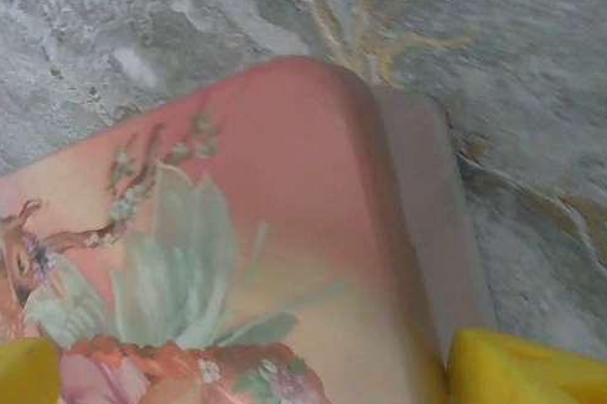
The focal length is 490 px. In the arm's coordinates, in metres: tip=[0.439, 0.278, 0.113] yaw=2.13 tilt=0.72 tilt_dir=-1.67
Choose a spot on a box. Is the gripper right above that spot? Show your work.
Box: at (258, 248)
Going straight down, the gripper lands at: (274, 343)
Error right in the picture ≈ -0.004 m
Error up in the picture ≈ 0.019 m
Picture right, in the arm's axes = (cos(yaw), sin(yaw)) = (cos(2.13), sin(2.13)) = (-0.531, 0.848)
Picture up, in the arm's axes = (-sin(yaw), cos(yaw)) = (-0.848, -0.531)
Move = error right * picture right + error up * picture up = -0.004 * (-0.531, 0.848) + 0.019 * (-0.848, -0.531) = (-0.014, -0.013) m
New position = tip + move = (0.439, 0.278) + (-0.014, -0.013) = (0.425, 0.265) m
Distance to move = sqrt((-0.014)^2 + (-0.013)^2) = 0.019 m
Lined up (within 0.02 m)? 0.019 < 0.02, so yes
